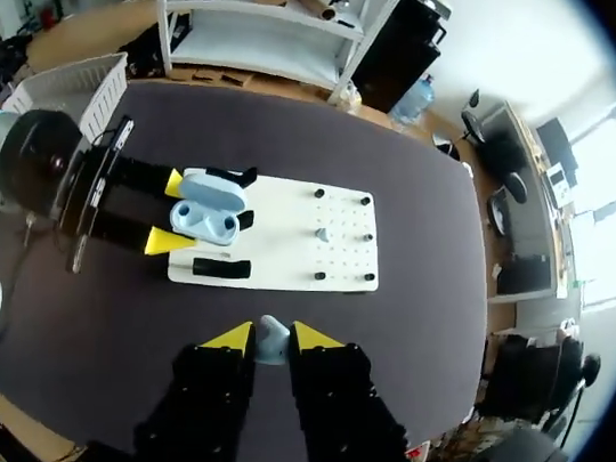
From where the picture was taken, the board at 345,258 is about 34.8 cm away.
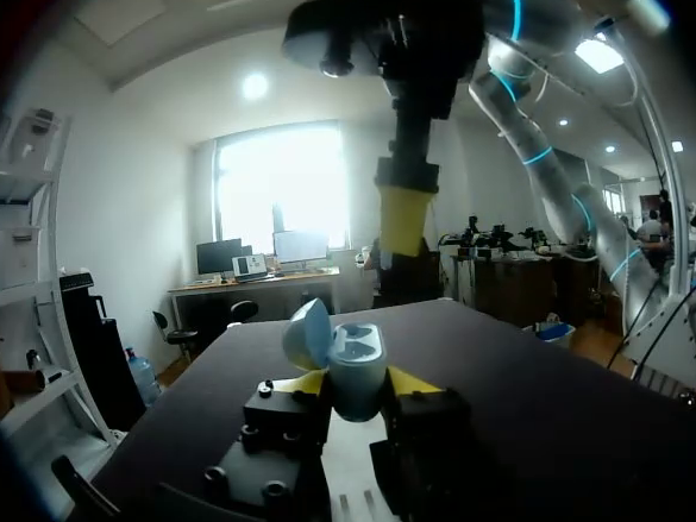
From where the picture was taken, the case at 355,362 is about 9.4 cm away.
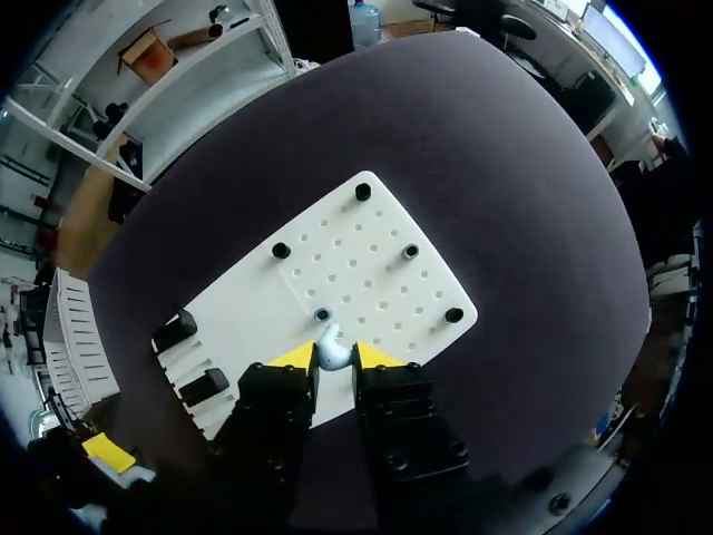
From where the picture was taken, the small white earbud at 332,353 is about 10.2 cm away.
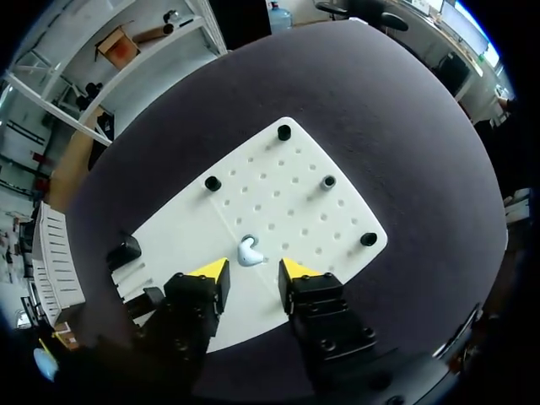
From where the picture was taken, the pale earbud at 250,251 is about 11.5 cm away.
